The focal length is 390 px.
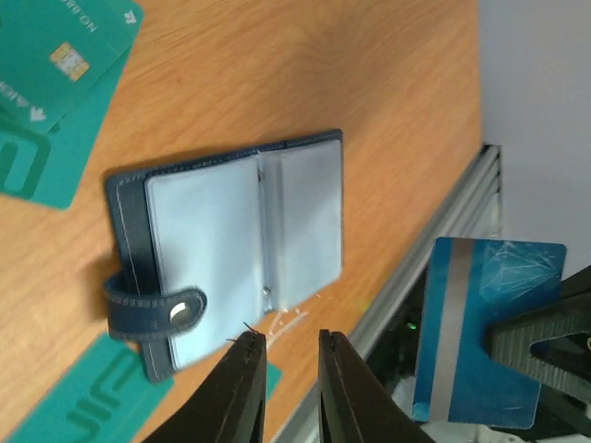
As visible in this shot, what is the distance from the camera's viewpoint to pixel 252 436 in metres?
0.084

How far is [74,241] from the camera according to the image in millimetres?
150

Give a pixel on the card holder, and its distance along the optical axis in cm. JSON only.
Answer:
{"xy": [228, 242], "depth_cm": 19.7}

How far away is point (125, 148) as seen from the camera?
6.19 inches

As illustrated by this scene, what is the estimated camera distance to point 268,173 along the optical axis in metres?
0.208

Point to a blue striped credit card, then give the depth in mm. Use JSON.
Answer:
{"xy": [480, 329], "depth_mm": 162}

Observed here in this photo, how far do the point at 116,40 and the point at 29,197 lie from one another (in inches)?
2.62

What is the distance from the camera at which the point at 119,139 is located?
15.5 cm

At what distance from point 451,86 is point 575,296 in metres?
0.289

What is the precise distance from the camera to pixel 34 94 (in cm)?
12.8

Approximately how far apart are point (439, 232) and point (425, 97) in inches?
6.24

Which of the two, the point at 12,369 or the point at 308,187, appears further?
the point at 308,187

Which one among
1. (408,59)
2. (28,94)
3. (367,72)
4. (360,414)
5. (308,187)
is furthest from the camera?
(408,59)

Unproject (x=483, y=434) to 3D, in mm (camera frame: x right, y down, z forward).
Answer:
(340, 386, 709)

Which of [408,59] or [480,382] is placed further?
[408,59]

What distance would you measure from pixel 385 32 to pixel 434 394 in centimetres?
24.2

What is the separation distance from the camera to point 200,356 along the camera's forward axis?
19.7 cm

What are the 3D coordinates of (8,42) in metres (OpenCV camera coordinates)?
(-0.092, -0.057, 0.121)

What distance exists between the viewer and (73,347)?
15.7 centimetres
